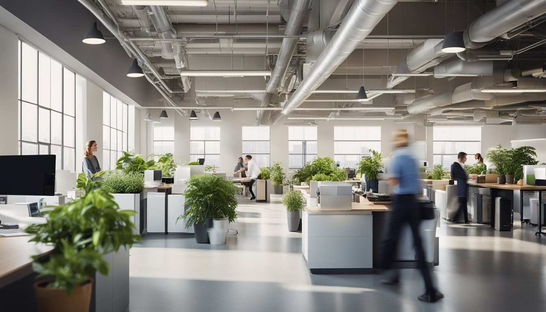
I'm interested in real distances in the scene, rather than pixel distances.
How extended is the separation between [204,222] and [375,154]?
3.19 meters

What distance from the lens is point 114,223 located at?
194 cm

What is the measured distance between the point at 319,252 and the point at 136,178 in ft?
13.0

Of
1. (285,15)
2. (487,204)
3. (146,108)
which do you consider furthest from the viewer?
(146,108)

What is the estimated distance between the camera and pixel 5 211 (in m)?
3.36

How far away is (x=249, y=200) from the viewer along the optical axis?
1658cm

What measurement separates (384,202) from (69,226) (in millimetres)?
4861

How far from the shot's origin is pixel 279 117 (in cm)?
1870

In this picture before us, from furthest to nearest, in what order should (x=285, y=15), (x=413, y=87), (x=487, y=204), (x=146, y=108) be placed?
(x=146, y=108) → (x=413, y=87) → (x=487, y=204) → (x=285, y=15)

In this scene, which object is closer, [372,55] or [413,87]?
[372,55]

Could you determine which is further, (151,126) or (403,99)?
(151,126)

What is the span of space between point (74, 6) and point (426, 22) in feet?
23.3

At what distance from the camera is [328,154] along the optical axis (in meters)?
22.2

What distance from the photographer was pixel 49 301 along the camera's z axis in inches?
72.1

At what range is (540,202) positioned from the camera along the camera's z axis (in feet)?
27.7

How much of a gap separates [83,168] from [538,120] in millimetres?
17523

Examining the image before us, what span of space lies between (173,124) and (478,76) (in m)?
14.7

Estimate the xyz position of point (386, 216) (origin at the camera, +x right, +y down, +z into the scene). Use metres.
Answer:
(1.53, 0.81, 5.82)

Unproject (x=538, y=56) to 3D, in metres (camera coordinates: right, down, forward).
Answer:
(6.52, -2.44, 10.63)

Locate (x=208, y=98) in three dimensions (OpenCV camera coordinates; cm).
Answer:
(-292, -257, 1948)

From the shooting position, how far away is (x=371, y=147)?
22.8 metres

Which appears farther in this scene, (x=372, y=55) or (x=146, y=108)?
(x=146, y=108)

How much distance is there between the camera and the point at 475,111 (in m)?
16.5
